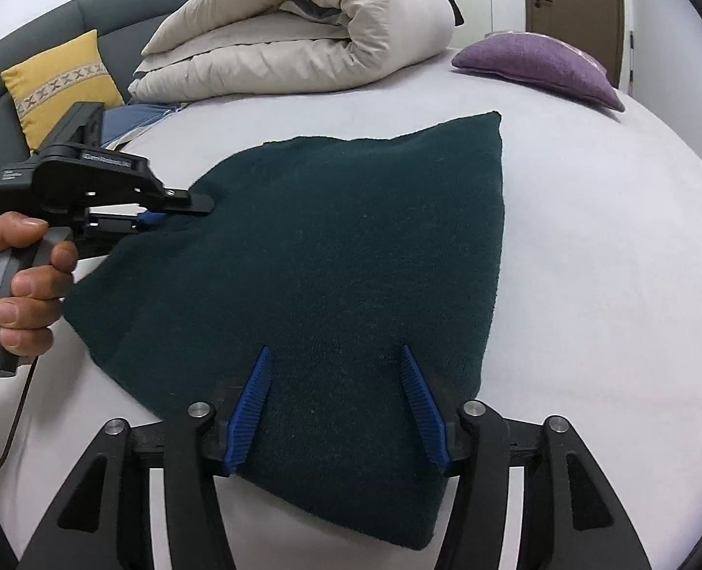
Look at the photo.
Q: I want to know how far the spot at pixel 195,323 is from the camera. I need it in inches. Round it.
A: 6 inches.
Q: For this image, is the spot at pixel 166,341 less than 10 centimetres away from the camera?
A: No.
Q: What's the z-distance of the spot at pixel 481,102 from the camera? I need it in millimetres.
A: 368 millimetres.
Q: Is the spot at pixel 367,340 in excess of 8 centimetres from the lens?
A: Yes.
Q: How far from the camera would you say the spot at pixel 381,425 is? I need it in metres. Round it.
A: 0.10 metres.
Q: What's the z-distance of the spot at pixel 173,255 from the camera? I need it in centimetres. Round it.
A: 19 centimetres.
